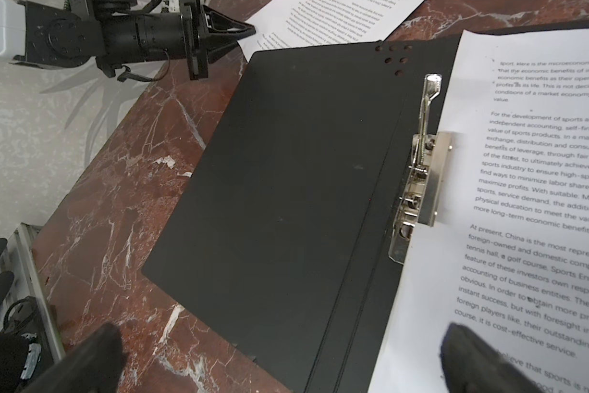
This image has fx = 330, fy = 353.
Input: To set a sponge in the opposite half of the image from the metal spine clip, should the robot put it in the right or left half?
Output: left
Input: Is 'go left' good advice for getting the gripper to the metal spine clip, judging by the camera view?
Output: no
